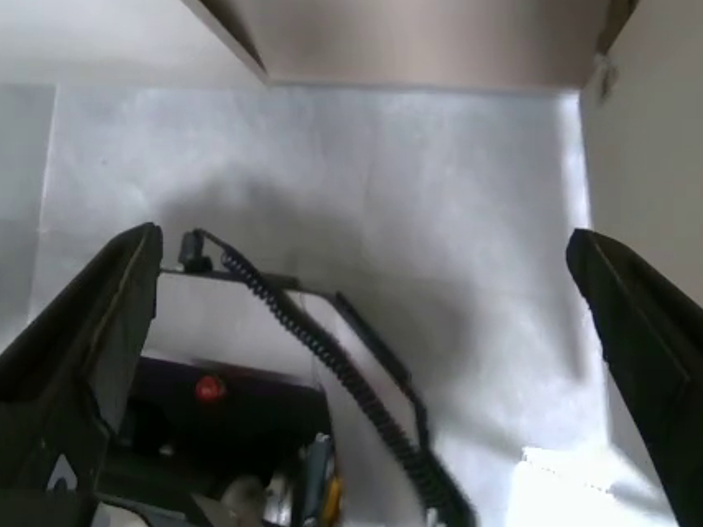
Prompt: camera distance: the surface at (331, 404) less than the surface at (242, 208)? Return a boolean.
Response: true

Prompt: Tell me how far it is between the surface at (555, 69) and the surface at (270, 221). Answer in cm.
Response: 43.4

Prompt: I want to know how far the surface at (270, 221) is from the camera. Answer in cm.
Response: 80.8

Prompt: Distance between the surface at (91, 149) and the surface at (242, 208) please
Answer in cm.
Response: 28.4

